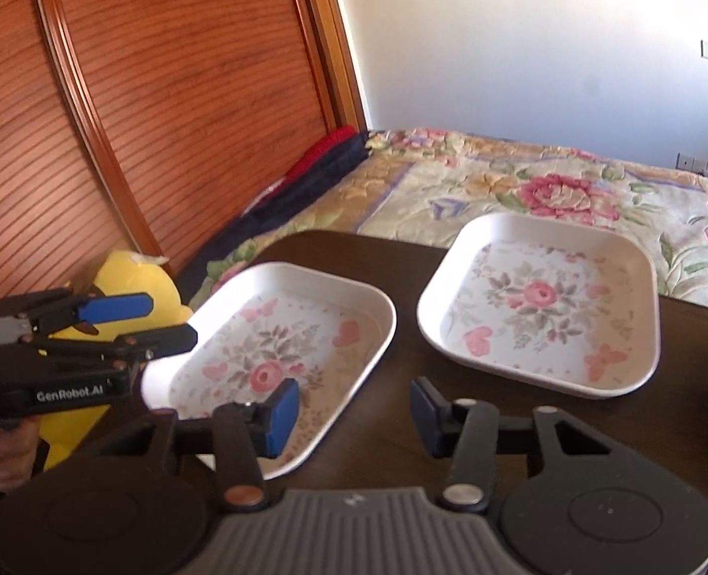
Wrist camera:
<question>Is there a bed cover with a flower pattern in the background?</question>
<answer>Yes, there is.</answer>
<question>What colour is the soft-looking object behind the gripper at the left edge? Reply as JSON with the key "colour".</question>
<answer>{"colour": "yellow"}</answer>
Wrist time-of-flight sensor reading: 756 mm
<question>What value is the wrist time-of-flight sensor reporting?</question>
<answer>The wrist time-of-flight sensor reports 756 mm.</answer>
<question>Range to the dark table @ 394,422 in mm? No need to be exact. Return JSON.</question>
<answer>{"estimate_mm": 176}</answer>
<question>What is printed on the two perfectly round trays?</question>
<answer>Flowers, but the trays are rectangular with rounded corners.</answer>
